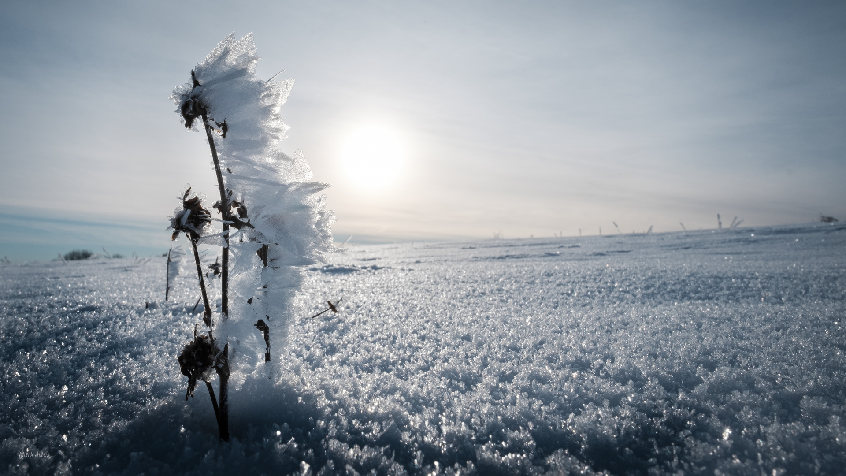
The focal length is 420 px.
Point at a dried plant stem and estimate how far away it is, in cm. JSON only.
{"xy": [224, 287], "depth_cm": 19.2}
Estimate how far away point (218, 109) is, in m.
0.187
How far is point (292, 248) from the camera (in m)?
0.197
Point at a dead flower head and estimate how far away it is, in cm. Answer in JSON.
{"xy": [198, 361], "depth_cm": 18.0}
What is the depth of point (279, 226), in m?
0.199
